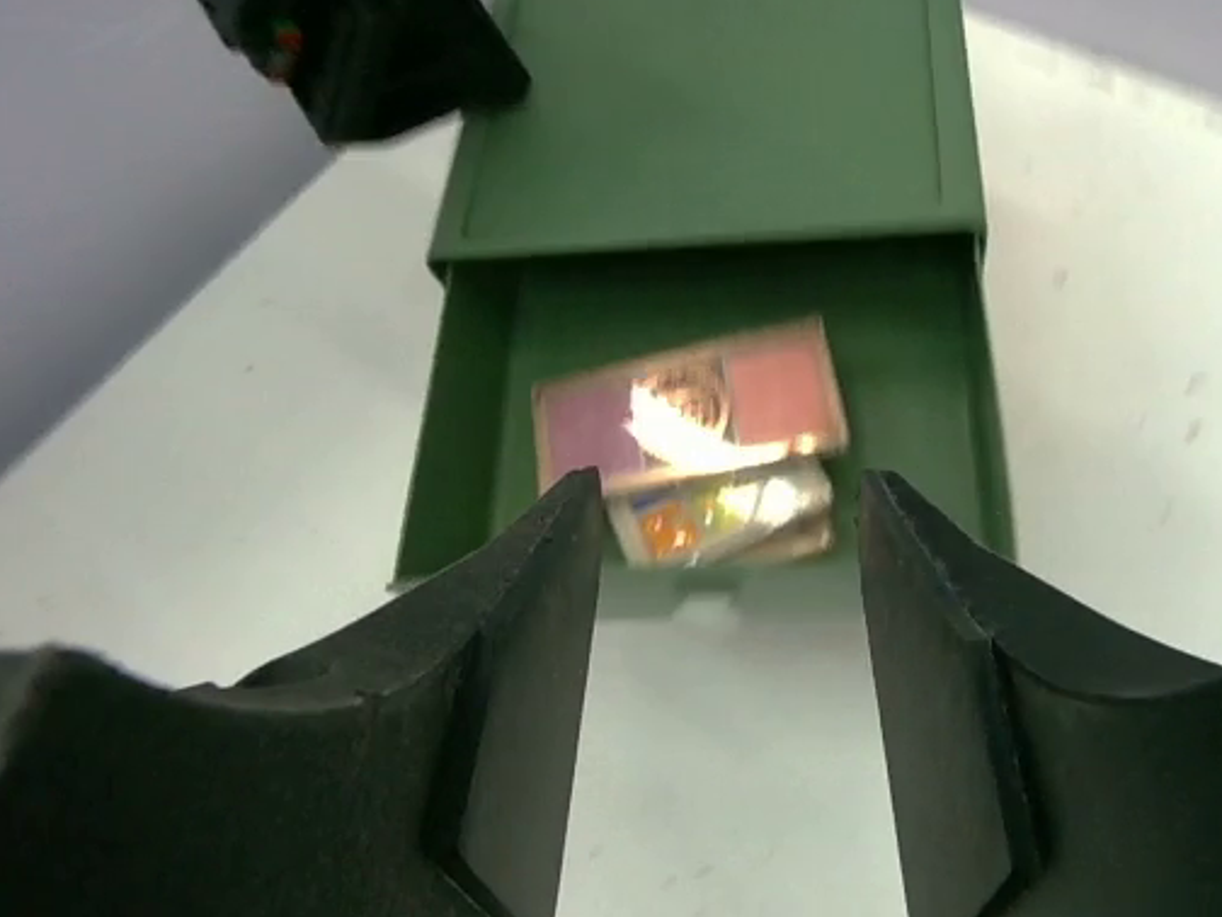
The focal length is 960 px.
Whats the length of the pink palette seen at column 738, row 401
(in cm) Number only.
10.0

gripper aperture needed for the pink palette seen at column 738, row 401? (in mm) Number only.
44

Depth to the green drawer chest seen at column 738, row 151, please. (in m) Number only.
0.318

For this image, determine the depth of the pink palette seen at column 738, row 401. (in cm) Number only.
31.4

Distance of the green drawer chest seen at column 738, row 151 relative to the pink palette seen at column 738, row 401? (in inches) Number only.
3.3

